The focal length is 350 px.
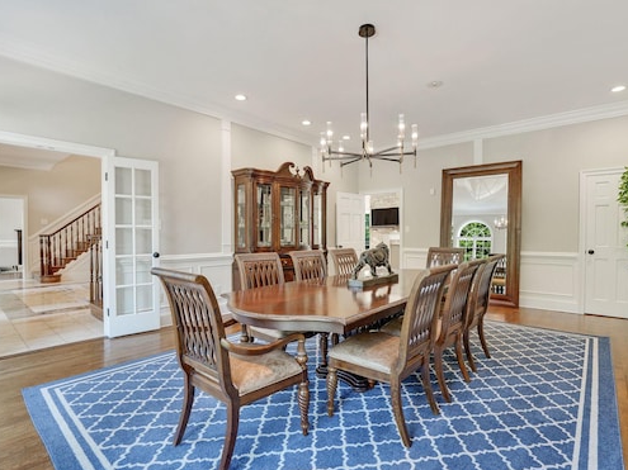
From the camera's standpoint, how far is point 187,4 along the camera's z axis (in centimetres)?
258

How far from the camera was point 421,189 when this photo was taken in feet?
20.4

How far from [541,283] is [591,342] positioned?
171 centimetres

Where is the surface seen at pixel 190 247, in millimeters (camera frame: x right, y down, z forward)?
(-1531, 160, 4425)

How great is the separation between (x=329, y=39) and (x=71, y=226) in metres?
8.58

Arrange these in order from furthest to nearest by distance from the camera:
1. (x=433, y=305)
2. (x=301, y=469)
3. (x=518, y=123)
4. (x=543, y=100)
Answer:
(x=518, y=123)
(x=543, y=100)
(x=433, y=305)
(x=301, y=469)

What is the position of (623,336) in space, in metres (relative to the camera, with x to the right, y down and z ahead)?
(3.34, 1.10, 3.76)

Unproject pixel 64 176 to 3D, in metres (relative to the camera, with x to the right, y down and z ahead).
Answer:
(-6.34, -1.48, 9.08)

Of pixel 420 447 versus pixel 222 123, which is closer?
pixel 420 447

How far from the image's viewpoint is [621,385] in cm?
256

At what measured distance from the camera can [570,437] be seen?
75.3 inches

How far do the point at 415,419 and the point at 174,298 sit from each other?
157cm

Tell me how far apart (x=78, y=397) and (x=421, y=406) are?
2318mm

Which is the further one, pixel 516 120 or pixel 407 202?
pixel 407 202

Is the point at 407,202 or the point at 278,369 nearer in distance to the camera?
the point at 278,369

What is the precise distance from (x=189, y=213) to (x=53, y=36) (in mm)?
2084

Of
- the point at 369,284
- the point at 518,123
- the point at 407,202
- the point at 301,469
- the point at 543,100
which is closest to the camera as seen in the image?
the point at 301,469

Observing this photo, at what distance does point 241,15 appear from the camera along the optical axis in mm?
2696

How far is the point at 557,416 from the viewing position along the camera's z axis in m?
2.13

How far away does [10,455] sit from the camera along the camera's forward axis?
180 cm

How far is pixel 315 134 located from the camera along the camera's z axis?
5.87m

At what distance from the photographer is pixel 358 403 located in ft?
7.61
